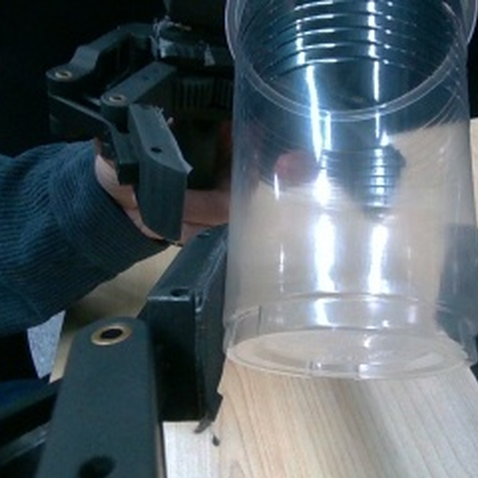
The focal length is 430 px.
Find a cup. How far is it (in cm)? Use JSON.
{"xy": [353, 295], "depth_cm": 7.2}
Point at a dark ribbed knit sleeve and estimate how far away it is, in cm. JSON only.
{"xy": [6, 234], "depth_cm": 27.1}
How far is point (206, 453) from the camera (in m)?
0.268
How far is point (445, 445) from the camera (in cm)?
25.9
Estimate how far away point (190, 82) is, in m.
0.181
